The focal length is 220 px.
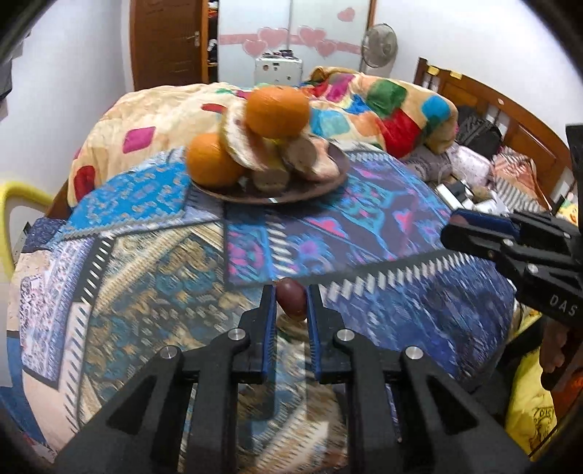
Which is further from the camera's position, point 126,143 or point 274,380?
point 126,143

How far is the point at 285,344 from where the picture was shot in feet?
0.414

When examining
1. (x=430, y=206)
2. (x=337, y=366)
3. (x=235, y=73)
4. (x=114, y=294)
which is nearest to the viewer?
(x=337, y=366)

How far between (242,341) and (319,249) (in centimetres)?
11.9

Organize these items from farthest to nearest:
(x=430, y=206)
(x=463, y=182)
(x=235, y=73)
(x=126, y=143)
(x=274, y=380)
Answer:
1. (x=235, y=73)
2. (x=463, y=182)
3. (x=126, y=143)
4. (x=430, y=206)
5. (x=274, y=380)

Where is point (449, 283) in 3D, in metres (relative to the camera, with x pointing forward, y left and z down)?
(0.162, -0.141, 0.043)

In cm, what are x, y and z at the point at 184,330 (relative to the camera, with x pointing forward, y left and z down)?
(12.7, 7.1, 6.3)

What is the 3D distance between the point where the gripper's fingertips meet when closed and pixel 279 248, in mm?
59

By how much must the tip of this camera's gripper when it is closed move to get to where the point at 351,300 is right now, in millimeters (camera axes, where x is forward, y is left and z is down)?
(19, -42, 11)

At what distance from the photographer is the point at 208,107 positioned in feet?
1.723

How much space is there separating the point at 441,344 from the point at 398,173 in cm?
24.2

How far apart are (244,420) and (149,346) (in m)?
0.079

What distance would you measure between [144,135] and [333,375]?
59.9cm

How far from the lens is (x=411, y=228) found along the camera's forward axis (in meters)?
0.210

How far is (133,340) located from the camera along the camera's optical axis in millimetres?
114

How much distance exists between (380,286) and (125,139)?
62.6cm

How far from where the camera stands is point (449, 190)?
0.574 meters

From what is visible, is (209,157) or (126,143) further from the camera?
(126,143)

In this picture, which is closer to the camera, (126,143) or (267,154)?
(267,154)

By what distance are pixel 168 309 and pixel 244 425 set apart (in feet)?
0.309

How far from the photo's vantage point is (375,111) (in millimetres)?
642

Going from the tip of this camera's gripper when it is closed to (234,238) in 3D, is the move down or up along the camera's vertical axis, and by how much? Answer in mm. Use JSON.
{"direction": "up", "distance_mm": 32}

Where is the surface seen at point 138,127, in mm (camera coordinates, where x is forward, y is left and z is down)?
(439, 407, -284)

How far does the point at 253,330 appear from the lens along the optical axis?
0.274 ft

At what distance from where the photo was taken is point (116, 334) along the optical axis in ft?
0.371

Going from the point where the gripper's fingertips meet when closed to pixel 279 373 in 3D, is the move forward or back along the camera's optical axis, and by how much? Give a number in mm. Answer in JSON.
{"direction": "back", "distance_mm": 19}

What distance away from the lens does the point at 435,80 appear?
1016 millimetres
